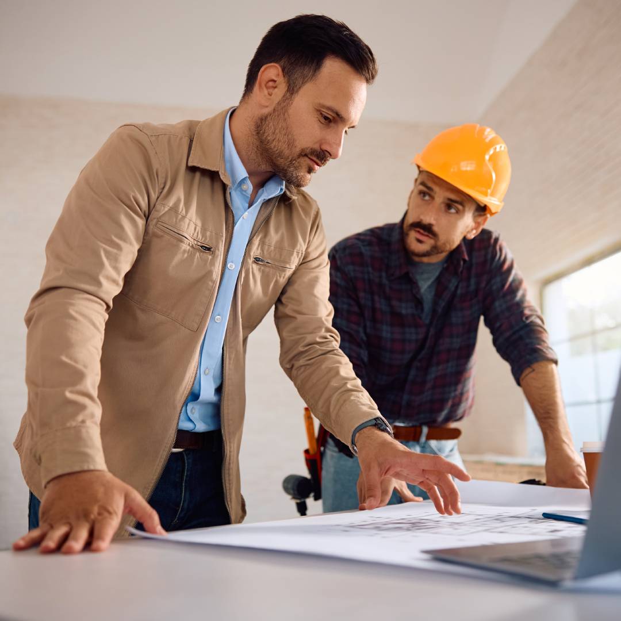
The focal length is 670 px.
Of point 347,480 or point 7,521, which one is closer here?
point 347,480

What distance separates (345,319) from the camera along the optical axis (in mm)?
1979

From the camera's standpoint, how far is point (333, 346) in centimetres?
145

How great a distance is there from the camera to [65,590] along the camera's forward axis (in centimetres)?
53

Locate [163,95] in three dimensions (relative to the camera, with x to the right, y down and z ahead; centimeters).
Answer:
(-123, -181, 565)

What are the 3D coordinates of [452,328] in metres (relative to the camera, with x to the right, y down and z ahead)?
(0.44, 0.06, 2.07)

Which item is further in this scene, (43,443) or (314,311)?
(314,311)

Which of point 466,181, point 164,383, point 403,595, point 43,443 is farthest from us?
point 466,181

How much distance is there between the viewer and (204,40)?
5.18 metres

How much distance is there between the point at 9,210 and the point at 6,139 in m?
0.60

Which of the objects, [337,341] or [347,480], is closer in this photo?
[337,341]

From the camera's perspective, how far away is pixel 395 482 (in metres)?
1.26

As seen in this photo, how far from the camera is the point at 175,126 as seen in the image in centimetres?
142

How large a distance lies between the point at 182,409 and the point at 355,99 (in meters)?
0.77

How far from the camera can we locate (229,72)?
5453 millimetres

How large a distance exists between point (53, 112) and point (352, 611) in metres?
5.80

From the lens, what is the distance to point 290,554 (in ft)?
2.20

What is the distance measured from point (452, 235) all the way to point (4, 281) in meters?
4.19

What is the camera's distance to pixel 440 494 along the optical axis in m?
1.09

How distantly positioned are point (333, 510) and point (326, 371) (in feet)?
2.22

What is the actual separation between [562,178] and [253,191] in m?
3.27

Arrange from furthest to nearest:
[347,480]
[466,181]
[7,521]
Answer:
[7,521] → [466,181] → [347,480]

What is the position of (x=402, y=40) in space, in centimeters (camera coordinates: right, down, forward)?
(71, -207, 516)
